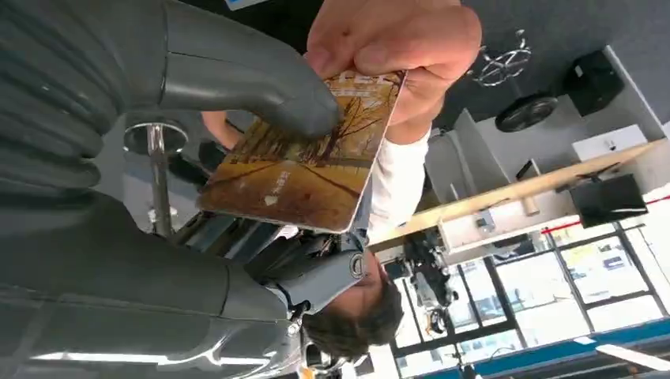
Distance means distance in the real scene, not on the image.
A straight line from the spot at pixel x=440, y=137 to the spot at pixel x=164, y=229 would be 6.9ft long.
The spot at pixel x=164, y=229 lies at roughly 5.8ft from the camera.
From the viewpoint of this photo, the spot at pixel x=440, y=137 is 9.1ft away.
